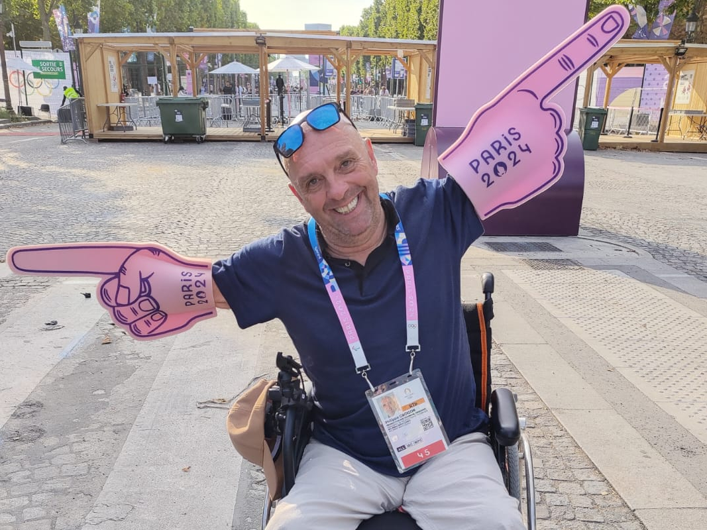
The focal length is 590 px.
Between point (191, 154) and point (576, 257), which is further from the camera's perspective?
point (191, 154)

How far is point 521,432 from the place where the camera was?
1.96 m

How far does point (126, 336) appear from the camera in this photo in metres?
4.33

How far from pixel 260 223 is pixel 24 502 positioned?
5274 mm

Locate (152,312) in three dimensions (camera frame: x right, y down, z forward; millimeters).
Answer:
(-679, 160, 1973)

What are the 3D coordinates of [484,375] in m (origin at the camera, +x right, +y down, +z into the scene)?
(0.47, 0.40, 2.13)

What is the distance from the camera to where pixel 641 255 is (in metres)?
6.43

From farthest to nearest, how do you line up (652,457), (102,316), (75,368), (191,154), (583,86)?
1. (583,86)
2. (191,154)
3. (102,316)
4. (75,368)
5. (652,457)

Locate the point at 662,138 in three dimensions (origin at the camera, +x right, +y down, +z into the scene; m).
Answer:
(9.07, -3.72, 17.42)

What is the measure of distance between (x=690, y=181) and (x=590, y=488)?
36.6ft

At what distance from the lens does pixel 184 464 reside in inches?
112

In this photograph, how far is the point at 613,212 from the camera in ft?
28.7

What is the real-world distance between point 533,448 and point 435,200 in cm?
157

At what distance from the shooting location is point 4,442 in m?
2.98

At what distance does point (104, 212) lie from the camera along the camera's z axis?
26.5 ft

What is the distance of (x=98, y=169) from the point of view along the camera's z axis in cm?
1223

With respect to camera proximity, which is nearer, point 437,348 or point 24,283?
point 437,348

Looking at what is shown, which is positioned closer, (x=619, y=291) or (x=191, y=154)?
(x=619, y=291)

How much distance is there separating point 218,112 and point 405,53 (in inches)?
321

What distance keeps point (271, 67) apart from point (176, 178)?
58.4 feet

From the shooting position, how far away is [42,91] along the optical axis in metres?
28.3

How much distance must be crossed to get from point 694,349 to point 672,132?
70.5 feet

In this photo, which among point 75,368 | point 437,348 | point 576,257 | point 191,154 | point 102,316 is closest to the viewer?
point 437,348
